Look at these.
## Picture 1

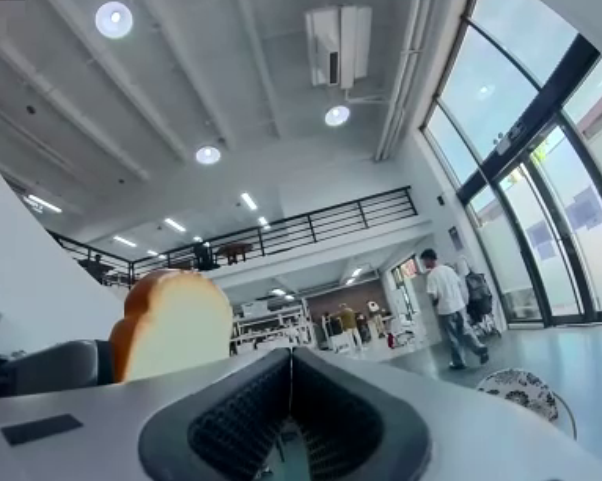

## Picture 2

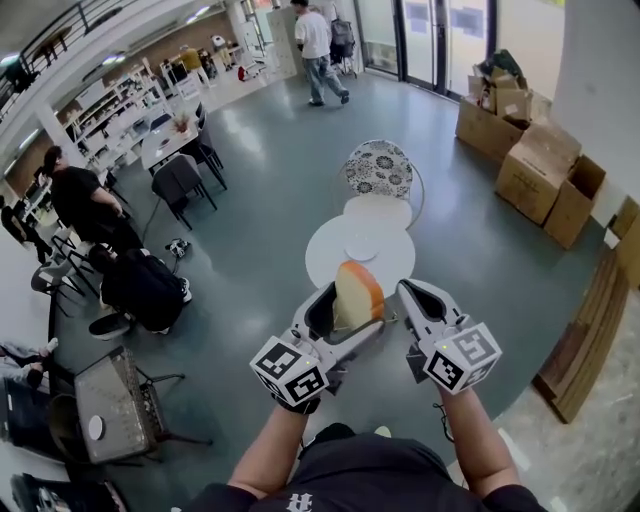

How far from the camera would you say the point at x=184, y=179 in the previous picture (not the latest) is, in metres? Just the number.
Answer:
6.21
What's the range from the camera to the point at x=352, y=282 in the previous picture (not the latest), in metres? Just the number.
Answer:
7.65
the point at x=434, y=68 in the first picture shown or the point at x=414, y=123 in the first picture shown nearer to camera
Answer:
point at x=434, y=68 in the first picture shown
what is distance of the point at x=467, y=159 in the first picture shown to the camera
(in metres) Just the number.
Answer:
3.72
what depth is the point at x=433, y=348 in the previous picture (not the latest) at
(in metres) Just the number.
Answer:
4.27
